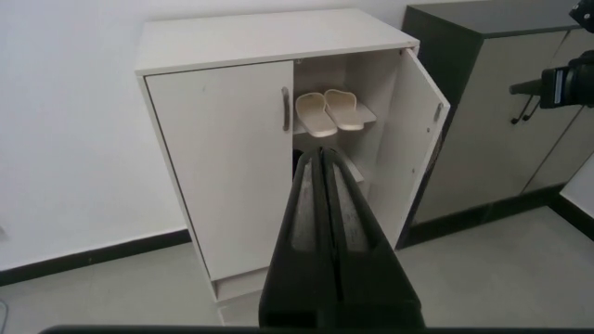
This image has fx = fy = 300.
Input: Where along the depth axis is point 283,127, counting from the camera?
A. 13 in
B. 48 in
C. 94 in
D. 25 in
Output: D.
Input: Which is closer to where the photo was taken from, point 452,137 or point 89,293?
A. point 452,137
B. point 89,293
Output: A.
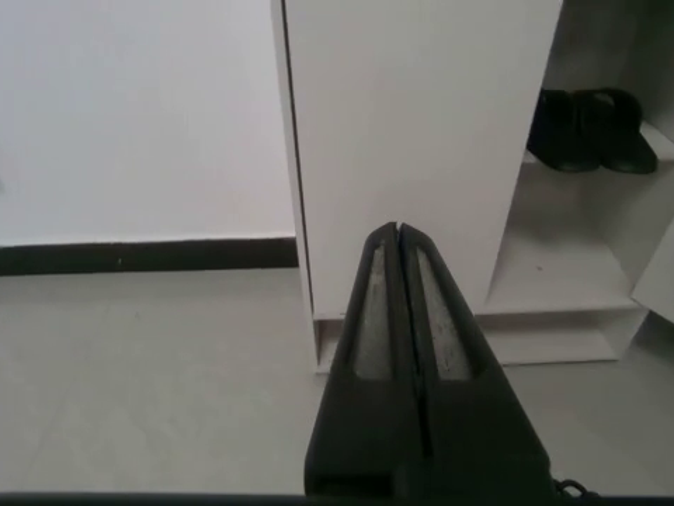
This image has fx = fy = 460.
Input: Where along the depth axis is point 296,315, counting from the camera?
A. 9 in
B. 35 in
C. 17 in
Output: B.
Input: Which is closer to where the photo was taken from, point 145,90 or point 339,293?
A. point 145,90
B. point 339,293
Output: B.
